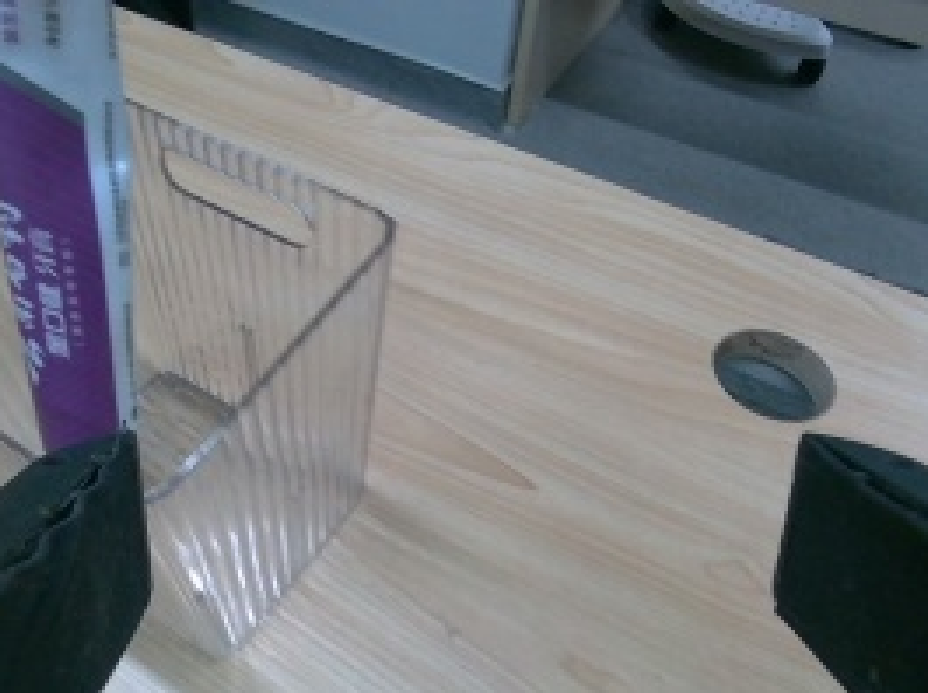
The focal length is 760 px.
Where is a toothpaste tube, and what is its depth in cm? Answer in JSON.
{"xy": [47, 71], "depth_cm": 18.8}
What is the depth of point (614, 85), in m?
1.572
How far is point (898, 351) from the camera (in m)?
0.326
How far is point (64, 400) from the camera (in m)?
0.215
